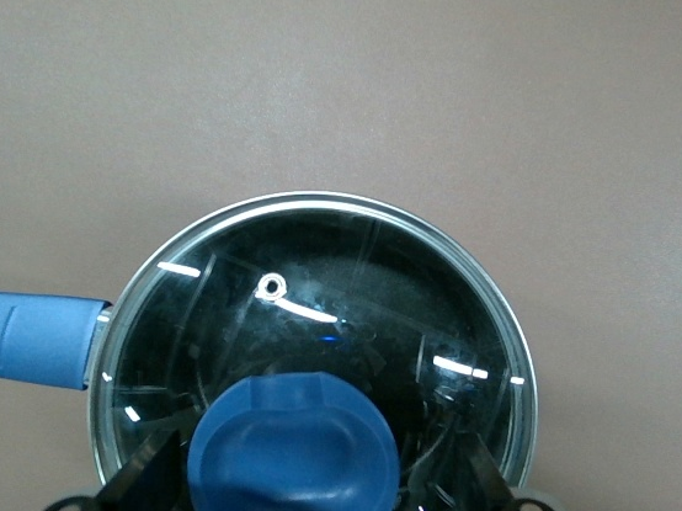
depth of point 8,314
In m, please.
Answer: 0.189 metres
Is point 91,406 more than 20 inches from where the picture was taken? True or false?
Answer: False
